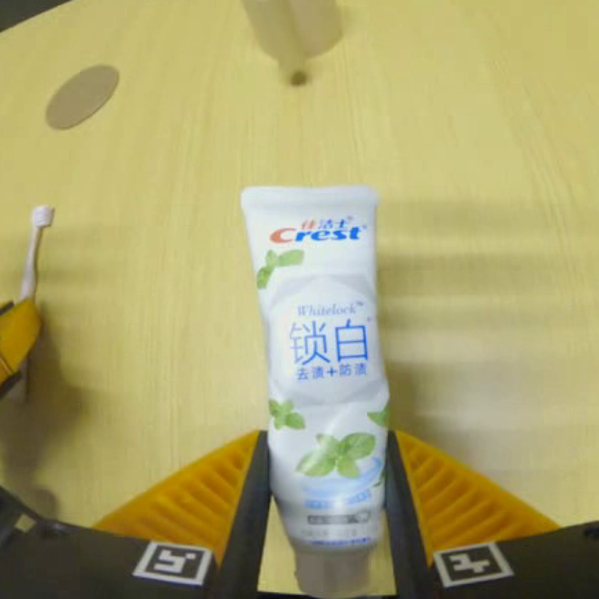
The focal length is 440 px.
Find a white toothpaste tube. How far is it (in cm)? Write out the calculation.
Position in the image: (319, 348)
Edges: (266, 393), (389, 386)
Size in pixels = √((389 - 266)² + (393 - 386)²) = 123 px
Actual size ≈ 3.5 cm
Depth = focal length × actual size / size in pixels = 440 × 3.5 / 123 = 12.5 cm
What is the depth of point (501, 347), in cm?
21.2
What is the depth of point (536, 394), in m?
0.198
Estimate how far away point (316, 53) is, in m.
0.317
